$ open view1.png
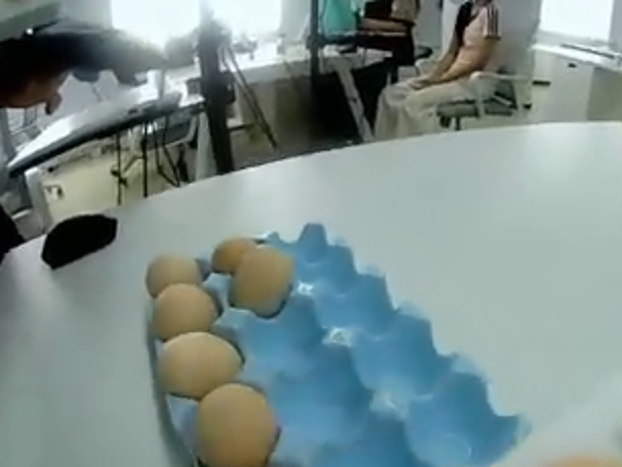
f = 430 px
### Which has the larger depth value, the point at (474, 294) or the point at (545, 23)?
The point at (545, 23) is deeper.

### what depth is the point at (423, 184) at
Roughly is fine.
About 467 millimeters from the camera.

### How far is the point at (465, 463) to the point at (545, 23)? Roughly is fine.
approx 5537 millimeters

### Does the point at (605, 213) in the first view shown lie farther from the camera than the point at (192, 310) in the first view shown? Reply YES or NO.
YES

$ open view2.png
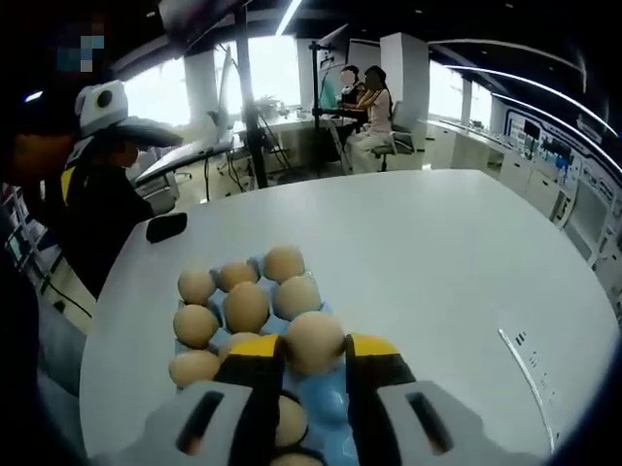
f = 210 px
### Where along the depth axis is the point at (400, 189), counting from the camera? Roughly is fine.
That's 418 millimeters.

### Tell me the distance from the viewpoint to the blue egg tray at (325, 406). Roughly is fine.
Roughly 97 millimeters from the viewpoint.

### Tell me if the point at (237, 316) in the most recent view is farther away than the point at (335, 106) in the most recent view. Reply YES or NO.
NO

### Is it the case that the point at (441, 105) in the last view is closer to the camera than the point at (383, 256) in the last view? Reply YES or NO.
NO

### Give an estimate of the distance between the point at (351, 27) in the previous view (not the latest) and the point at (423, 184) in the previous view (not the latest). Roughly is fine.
approx 1352 millimeters

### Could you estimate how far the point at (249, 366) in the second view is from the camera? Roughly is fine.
68 millimeters from the camera.

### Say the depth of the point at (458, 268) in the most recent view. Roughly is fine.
Maybe 230 millimeters.

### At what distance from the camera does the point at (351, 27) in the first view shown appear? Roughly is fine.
The point at (351, 27) in the first view shown sits about 1579 millimeters away.

